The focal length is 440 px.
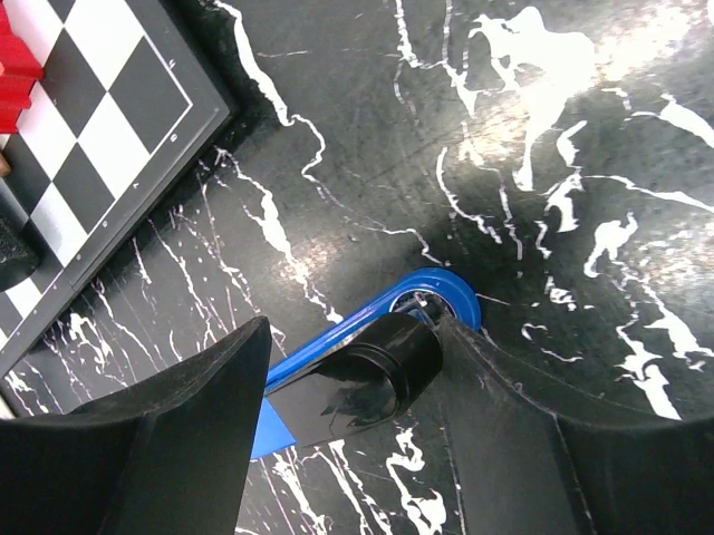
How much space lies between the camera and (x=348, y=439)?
0.222 meters

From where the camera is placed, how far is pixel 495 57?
0.144 m

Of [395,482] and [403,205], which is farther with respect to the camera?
[395,482]

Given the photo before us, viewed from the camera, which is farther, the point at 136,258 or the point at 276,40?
the point at 136,258

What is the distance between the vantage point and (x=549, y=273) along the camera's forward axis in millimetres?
157

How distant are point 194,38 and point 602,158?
0.174 metres

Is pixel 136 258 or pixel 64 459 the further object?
pixel 136 258

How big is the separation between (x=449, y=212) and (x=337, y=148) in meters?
0.052

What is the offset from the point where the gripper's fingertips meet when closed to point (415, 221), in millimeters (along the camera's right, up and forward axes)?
(24, 40, 24)

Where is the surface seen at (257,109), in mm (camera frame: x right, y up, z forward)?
(-44, 70, 189)

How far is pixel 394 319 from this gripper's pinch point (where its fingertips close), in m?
0.014

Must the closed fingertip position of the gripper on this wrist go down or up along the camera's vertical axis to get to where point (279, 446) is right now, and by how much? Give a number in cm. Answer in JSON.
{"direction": "down", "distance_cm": 5.1}

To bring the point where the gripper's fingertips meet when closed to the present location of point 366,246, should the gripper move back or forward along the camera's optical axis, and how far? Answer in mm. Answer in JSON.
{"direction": "forward", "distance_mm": 36}

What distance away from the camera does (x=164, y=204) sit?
0.231 metres

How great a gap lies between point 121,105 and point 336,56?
10.3cm

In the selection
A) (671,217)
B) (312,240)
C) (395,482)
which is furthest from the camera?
(395,482)

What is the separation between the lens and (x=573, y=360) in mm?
162

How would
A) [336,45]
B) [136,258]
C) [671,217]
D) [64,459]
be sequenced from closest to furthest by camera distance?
[64,459] < [671,217] < [336,45] < [136,258]

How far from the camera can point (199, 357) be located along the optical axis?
0.349ft

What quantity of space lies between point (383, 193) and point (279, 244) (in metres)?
0.058

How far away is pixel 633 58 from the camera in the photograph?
0.129m

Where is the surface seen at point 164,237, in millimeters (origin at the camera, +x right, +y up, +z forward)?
(-105, 19, 238)

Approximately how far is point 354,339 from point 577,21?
0.119 metres

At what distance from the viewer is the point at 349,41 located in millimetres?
164

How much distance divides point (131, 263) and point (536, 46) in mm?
234

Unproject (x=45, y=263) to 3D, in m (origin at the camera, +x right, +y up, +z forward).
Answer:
(-0.186, 0.005, 0.258)

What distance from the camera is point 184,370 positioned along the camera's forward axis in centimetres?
9.7
